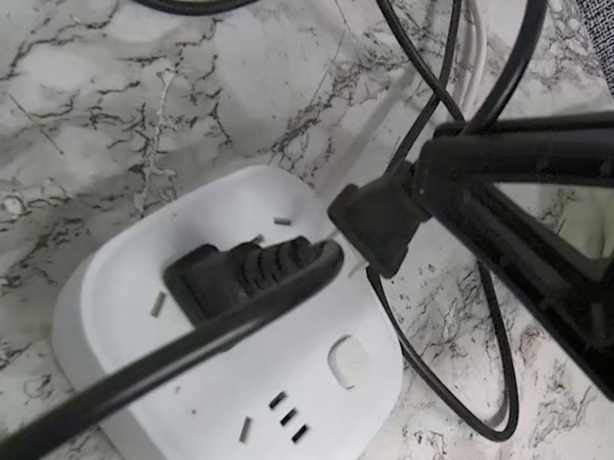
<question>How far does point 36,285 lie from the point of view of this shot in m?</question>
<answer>Approximately 0.171 m</answer>
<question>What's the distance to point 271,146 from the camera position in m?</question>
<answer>Approximately 0.241 m</answer>
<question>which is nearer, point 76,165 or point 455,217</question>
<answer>Point 455,217</answer>
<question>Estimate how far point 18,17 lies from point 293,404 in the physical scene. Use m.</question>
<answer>Approximately 0.137 m</answer>
